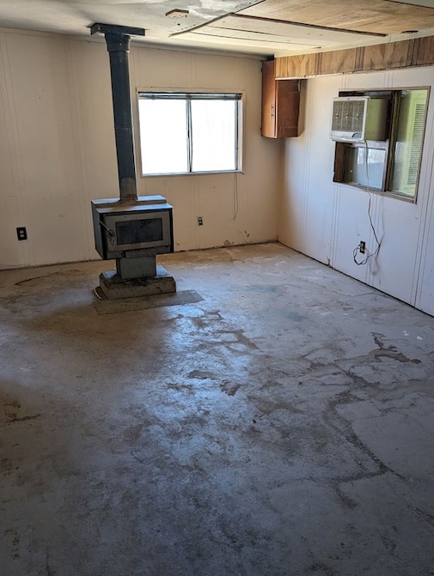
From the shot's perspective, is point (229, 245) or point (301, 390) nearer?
point (301, 390)

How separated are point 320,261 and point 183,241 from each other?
1803 mm

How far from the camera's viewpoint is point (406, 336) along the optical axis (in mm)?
4144

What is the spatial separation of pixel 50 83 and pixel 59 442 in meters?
4.24

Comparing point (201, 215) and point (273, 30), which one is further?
point (201, 215)

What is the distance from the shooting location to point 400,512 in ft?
7.65

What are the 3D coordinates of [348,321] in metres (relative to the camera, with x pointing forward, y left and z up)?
(4.47, -1.17, -0.30)

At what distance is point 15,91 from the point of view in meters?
5.46

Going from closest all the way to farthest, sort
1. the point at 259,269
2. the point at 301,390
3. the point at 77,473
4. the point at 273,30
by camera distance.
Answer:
1. the point at 77,473
2. the point at 301,390
3. the point at 273,30
4. the point at 259,269

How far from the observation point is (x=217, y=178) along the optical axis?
6.60 metres

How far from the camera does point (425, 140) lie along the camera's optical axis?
14.5 feet

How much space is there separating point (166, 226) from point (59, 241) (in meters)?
1.79

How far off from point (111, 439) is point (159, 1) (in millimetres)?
2675

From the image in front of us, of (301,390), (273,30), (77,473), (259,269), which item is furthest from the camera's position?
(259,269)

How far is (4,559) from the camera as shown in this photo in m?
2.11

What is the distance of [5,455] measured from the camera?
2.75m

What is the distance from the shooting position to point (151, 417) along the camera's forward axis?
3064mm

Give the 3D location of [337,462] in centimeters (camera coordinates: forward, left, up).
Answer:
(267, -64, -93)

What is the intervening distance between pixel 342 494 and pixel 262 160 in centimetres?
509

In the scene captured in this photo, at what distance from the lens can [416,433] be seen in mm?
2908

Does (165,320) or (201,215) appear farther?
(201,215)

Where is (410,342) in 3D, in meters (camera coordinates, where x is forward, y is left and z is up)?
(4.04, -1.56, -0.44)

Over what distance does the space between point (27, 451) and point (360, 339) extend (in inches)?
103
